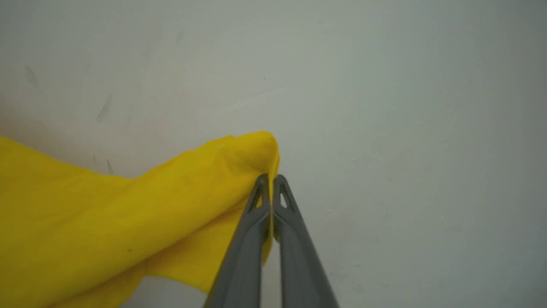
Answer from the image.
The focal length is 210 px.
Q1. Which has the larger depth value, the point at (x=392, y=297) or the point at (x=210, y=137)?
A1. point at (x=392, y=297)

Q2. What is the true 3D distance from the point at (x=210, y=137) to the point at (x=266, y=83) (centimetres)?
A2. 6.5

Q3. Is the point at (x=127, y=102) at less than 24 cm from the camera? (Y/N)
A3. Y

